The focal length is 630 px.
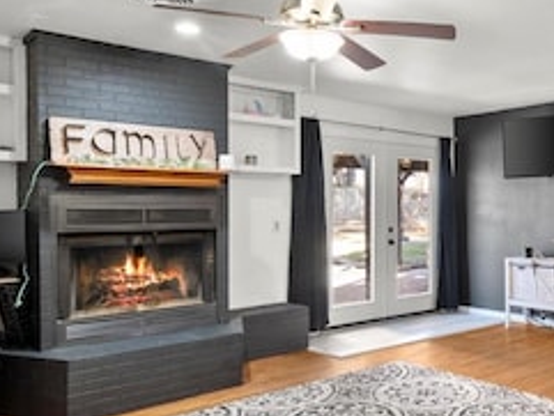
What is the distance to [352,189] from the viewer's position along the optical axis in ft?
21.6

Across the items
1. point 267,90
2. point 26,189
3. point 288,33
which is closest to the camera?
point 288,33

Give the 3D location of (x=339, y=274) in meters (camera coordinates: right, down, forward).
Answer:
(0.68, 0.68, 6.49)

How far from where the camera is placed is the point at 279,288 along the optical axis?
235 inches

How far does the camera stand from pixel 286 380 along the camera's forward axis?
4.56 metres

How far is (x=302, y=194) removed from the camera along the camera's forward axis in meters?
6.05

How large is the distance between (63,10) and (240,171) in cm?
206

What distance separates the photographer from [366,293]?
6.64 meters

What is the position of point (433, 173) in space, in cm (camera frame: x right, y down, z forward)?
(183, -40, 709)

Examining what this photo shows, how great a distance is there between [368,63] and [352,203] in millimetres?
3433

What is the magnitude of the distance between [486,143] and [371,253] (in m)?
1.82

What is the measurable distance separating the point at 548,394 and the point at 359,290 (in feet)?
9.82

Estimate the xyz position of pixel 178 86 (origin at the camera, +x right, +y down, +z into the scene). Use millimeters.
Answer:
(-642, -874, 4853)

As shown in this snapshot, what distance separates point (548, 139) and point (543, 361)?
236 centimetres

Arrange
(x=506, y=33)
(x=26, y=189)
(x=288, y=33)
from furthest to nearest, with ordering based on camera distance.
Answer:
(x=26, y=189), (x=506, y=33), (x=288, y=33)

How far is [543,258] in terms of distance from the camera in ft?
19.0

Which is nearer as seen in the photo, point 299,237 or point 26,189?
point 26,189

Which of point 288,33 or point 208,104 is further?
point 208,104

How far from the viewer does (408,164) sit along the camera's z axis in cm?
693

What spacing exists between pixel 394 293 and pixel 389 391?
286 cm

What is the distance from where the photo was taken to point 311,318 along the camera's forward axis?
6176 mm

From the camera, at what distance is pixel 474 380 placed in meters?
4.16
